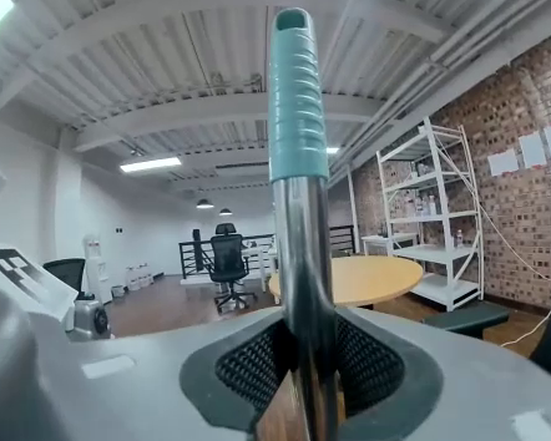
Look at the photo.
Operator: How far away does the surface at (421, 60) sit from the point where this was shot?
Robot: Around 151.3 centimetres.
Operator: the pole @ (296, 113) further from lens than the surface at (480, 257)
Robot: Nope.
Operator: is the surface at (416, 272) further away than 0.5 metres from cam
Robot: Yep.
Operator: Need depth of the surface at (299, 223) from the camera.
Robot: Around 7.6 centimetres.
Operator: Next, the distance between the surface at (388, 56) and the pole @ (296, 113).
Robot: Around 283.6 centimetres.
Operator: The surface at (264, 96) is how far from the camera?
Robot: Around 244.4 centimetres.
